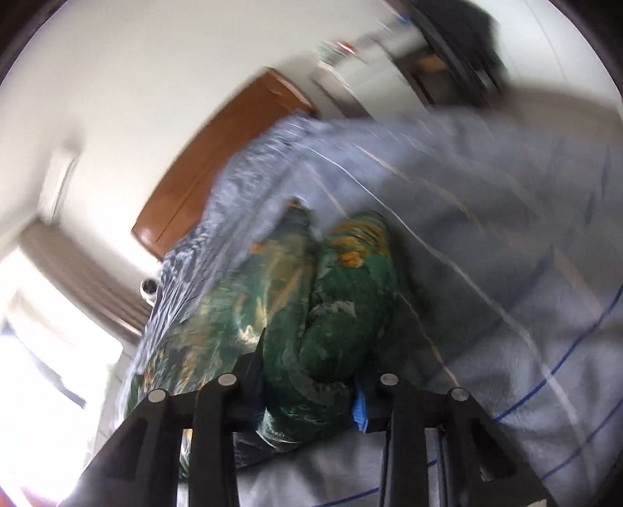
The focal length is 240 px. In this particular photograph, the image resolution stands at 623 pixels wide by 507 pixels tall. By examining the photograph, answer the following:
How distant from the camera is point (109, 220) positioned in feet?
5.554

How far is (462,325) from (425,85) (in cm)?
212.5

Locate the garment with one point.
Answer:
(331, 312)

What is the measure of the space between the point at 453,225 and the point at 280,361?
156 millimetres

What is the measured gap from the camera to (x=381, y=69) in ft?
3.456

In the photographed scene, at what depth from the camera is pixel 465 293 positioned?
0.392ft

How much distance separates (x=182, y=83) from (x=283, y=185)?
1.585 meters

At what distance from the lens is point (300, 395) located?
0.269 feet

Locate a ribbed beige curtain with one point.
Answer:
[85, 273]

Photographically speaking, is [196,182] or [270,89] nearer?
[270,89]

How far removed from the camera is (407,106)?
1.202 meters

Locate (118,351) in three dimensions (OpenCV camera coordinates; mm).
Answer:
(-1920, 829, 1770)

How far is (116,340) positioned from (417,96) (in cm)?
338.0

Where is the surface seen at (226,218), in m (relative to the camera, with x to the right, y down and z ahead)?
(-0.424, -0.270, 1.184)

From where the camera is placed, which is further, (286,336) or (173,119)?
(173,119)

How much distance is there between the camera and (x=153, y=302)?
6.400 feet

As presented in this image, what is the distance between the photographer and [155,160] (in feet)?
4.999

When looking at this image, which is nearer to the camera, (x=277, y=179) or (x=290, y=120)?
(x=277, y=179)

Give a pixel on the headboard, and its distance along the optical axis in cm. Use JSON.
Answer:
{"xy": [218, 155], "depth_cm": 151.4}

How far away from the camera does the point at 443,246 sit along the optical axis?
0.504ft
